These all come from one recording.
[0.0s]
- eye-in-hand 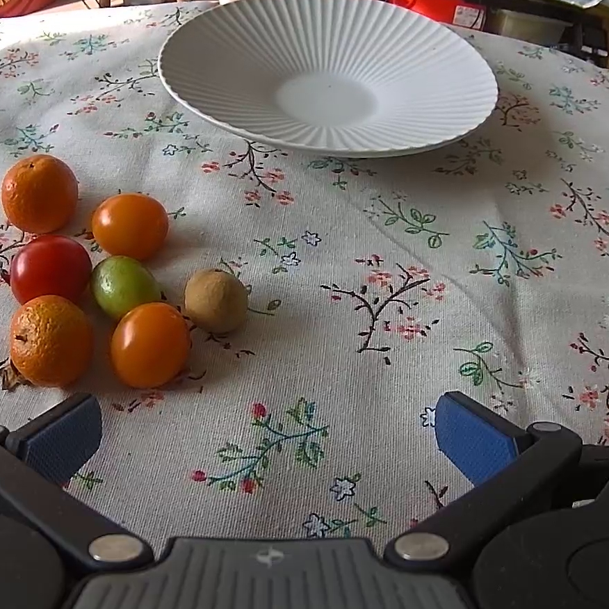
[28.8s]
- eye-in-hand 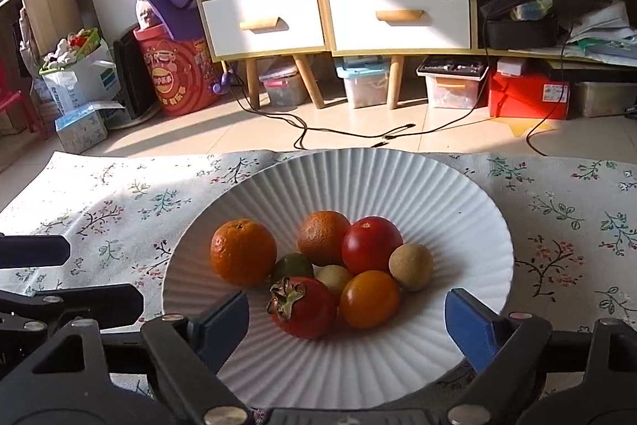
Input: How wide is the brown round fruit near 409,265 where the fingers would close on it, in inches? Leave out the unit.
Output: 1.0
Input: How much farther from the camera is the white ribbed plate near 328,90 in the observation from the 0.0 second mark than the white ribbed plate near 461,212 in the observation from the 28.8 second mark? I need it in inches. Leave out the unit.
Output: 3.0
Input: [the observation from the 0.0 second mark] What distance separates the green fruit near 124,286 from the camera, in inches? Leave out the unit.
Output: 8.3
